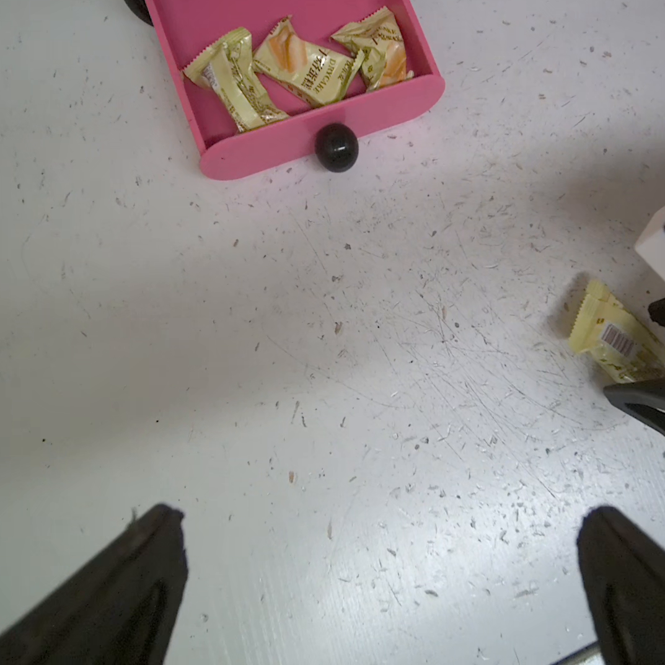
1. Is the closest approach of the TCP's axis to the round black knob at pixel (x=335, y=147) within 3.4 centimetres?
no
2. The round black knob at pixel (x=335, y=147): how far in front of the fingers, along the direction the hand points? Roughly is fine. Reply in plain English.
Looking down the gripper's axis, the fingertips are behind the round black knob at pixel (x=335, y=147) by 23 centimetres.
